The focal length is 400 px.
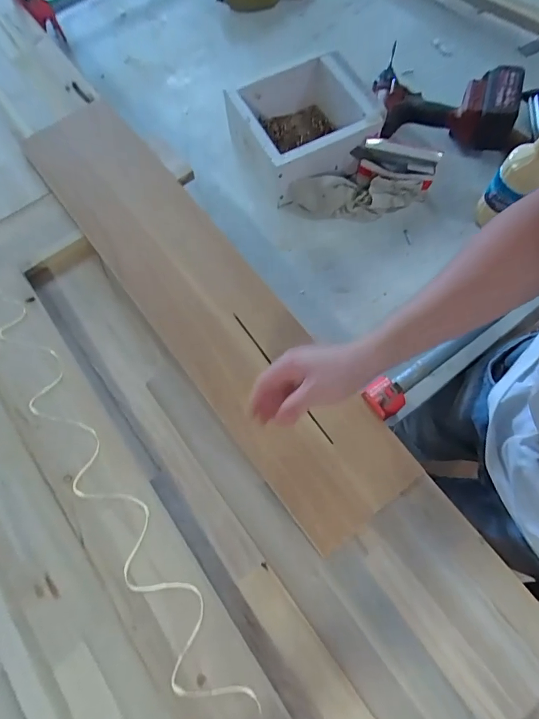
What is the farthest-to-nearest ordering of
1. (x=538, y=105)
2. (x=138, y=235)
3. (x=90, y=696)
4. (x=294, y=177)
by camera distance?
(x=538, y=105)
(x=294, y=177)
(x=138, y=235)
(x=90, y=696)

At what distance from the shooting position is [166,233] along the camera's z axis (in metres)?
0.560

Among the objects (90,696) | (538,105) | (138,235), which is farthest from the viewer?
(538,105)

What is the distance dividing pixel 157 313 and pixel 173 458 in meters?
0.196

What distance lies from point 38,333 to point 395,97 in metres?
0.699

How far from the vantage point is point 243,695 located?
40.3 centimetres

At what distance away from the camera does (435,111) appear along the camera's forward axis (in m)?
0.695

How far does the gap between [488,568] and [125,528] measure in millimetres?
410

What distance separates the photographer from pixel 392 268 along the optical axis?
67.1cm

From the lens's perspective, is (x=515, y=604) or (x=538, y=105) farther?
(x=538, y=105)

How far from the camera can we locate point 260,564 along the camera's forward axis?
46.0cm

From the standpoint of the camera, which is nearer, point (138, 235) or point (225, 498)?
point (225, 498)

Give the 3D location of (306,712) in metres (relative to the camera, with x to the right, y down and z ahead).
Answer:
(0.038, 0.361, 0.412)

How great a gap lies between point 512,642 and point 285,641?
9.60 inches

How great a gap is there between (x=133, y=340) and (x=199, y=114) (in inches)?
20.64

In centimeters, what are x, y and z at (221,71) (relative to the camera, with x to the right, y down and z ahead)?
(-9.6, -58.1, 81.2)

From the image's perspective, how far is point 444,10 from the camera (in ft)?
2.796

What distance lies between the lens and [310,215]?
67.2 centimetres

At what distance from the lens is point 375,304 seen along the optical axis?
2.133 ft

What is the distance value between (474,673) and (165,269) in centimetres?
59.6

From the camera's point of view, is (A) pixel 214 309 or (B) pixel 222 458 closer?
(B) pixel 222 458

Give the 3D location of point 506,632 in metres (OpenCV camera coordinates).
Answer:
(0.256, 0.295, 0.436)

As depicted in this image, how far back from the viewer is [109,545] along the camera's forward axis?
44.5 cm
